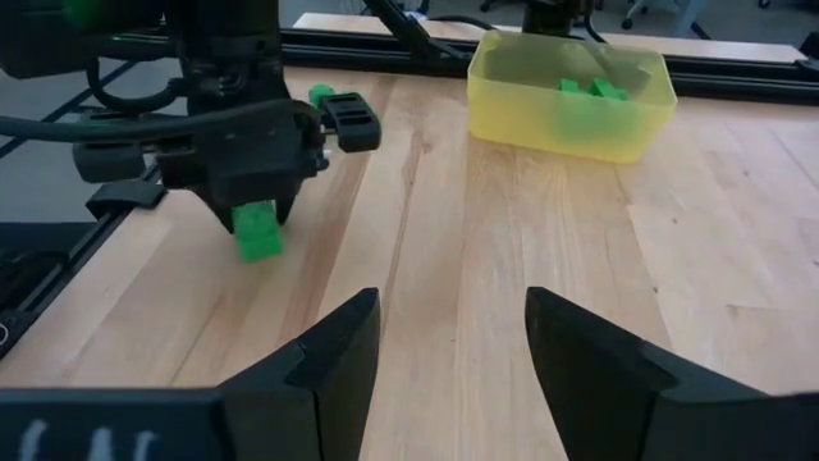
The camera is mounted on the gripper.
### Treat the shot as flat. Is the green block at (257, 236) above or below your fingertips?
Above

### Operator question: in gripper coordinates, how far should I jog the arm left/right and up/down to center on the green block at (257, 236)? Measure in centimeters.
12.2 centimeters to the left, 5.1 centimeters down

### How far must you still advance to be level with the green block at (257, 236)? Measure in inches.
About 7.2 inches

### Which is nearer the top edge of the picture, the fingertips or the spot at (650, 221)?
The spot at (650, 221)

